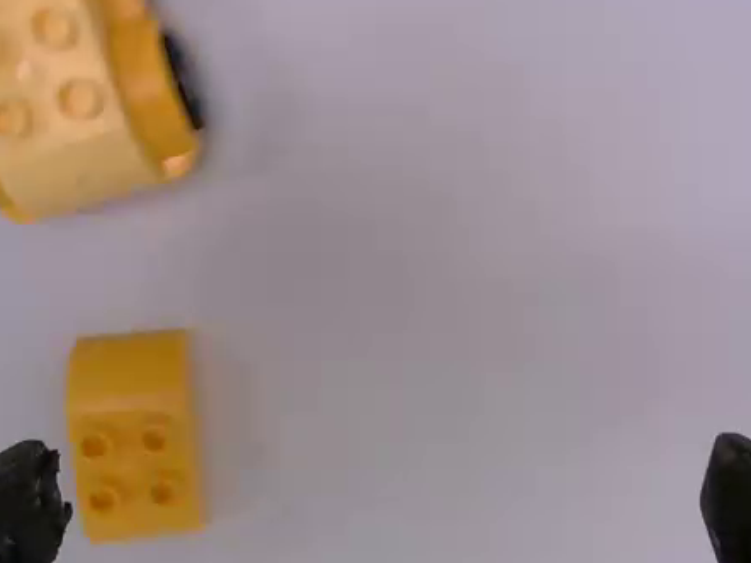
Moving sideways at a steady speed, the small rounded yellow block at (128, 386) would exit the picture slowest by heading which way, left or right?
Right.
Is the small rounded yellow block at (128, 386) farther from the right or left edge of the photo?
Right.
